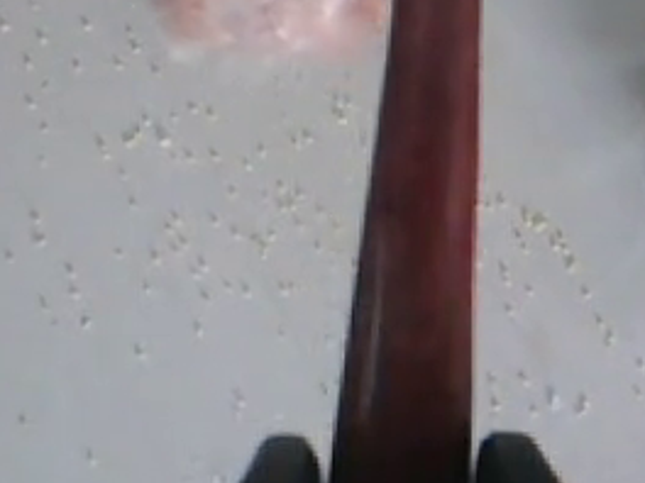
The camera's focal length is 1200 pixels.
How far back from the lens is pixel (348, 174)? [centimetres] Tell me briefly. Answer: 32.1 centimeters or so.
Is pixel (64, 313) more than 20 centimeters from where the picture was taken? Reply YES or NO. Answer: YES
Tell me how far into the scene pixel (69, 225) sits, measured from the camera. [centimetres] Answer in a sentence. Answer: The camera is 32.2 centimeters from pixel (69, 225).
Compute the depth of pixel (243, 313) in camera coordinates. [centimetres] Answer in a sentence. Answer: Its depth is about 32.5 centimeters.
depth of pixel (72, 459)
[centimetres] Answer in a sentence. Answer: It's 32.9 centimeters away.
